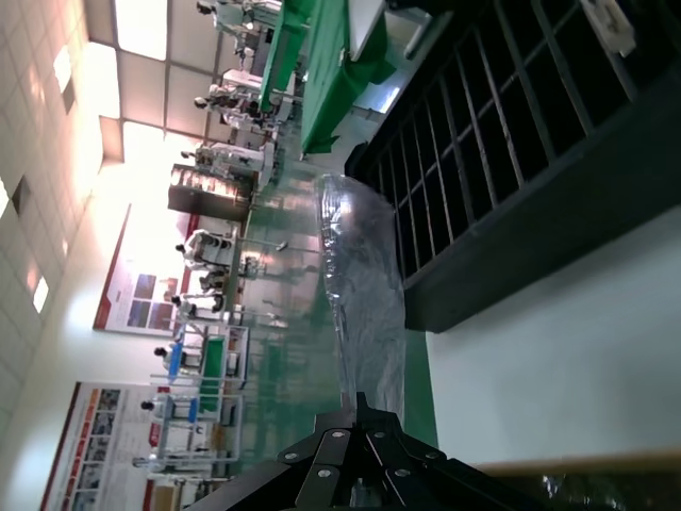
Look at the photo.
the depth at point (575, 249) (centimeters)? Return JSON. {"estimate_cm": 45.1}
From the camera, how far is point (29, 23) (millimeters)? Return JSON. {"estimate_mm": 5258}
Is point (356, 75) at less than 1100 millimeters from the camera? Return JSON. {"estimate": false}
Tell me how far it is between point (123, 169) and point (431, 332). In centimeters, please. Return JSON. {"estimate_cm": 934.9}
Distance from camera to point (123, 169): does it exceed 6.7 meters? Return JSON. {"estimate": true}
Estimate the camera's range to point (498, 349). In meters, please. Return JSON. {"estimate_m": 0.570}
